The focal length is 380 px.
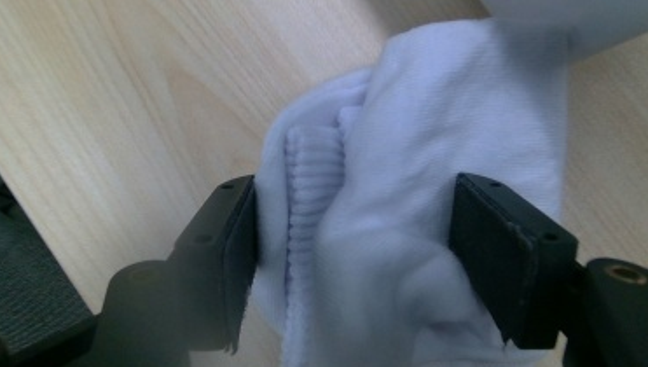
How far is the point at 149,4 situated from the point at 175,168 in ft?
0.189

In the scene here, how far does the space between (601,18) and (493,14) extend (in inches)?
1.30

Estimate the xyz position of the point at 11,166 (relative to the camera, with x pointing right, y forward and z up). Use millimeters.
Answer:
(-110, 132, 6)

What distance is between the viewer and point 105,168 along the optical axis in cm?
13.1

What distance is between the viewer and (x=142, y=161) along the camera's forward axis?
0.428 ft

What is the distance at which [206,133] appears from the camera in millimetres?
129

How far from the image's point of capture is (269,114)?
0.128 meters

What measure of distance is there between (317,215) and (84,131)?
0.092m

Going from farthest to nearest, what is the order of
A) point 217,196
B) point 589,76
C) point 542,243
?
point 589,76, point 217,196, point 542,243

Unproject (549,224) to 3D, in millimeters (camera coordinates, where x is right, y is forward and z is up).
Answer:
(43, 72, -8)

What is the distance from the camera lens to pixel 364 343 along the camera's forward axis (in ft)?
0.285

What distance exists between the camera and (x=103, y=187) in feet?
0.431

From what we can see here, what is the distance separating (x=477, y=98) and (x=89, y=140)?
0.126 m

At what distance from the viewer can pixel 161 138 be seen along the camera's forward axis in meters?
0.130

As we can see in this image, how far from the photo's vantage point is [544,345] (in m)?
0.071

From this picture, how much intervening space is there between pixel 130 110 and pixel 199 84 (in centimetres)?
2.6

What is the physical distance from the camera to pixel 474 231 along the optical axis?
8.5 cm

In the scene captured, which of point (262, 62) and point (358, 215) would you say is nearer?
point (358, 215)

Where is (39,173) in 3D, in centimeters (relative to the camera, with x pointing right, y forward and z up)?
(-10.0, 13.2, 0.3)

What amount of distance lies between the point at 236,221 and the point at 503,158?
6.7 centimetres

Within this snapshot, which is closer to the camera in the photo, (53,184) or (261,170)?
(261,170)

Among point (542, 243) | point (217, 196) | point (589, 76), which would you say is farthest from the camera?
point (589, 76)
